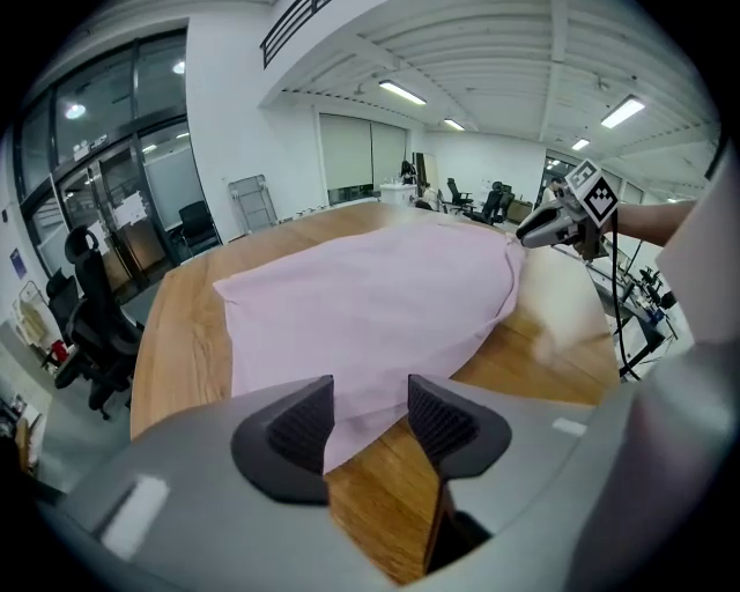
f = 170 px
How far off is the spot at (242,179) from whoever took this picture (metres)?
2.317 metres

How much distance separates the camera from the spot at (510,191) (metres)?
2.705 metres

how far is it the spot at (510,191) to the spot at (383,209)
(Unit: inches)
152.9 inches

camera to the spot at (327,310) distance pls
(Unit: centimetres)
22.4 centimetres

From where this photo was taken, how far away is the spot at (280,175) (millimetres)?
2788 millimetres

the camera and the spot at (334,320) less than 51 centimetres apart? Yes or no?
yes

